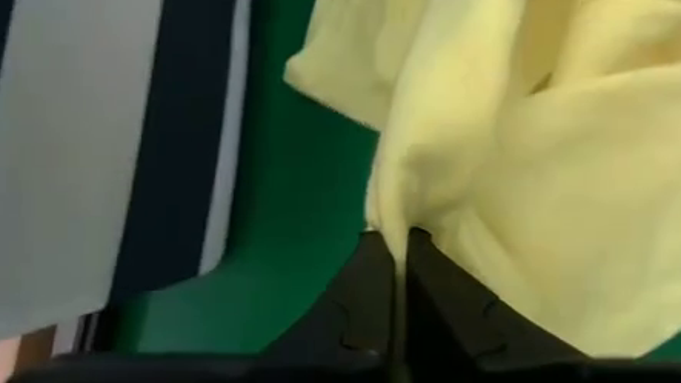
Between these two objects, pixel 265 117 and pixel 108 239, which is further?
pixel 265 117

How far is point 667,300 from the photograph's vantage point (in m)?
0.173

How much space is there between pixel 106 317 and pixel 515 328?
354 millimetres

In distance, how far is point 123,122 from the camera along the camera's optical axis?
0.199 meters

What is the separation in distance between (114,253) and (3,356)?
24.2 cm

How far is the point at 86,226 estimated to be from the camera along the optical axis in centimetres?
18.5

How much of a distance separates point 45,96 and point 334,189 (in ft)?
0.475

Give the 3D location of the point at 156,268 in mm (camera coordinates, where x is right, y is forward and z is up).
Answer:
(-84, 227, -35)

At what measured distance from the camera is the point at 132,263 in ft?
0.700

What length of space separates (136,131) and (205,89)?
5.2 cm

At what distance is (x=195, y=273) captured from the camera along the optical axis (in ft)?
0.858

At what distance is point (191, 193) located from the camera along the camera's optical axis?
0.244m

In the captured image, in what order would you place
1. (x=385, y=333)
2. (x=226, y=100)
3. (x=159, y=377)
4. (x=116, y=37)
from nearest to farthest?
(x=159, y=377) → (x=385, y=333) → (x=116, y=37) → (x=226, y=100)

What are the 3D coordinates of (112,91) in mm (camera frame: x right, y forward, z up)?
(-89, 193, 39)

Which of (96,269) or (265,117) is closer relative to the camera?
(96,269)

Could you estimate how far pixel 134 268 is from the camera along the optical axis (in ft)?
0.705

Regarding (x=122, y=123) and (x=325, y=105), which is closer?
(x=122, y=123)

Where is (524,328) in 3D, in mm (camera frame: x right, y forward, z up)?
(25, 68, -18)

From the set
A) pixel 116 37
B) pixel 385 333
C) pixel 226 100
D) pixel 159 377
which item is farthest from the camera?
pixel 226 100

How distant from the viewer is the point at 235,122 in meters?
0.277

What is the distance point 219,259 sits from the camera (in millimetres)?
281

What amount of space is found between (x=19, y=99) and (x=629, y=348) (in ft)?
0.724

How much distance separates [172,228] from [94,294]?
0.160ft
